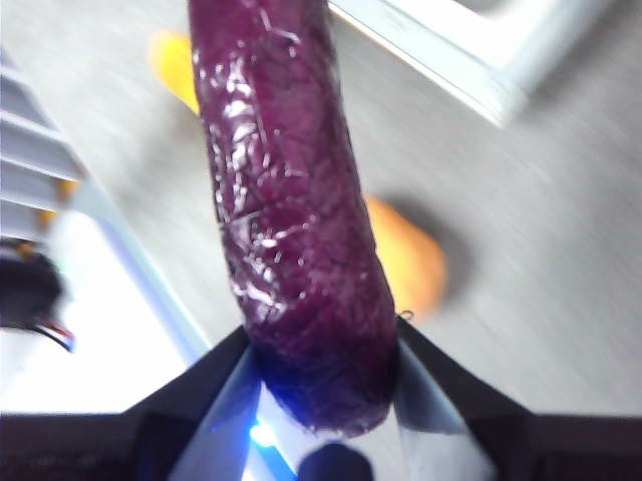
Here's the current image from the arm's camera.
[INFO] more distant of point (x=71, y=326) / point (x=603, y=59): point (x=71, y=326)
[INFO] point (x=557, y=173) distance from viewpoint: 26cm
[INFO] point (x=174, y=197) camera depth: 39cm
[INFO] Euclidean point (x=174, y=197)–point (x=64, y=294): 16cm
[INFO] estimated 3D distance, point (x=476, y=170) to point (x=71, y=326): 38cm
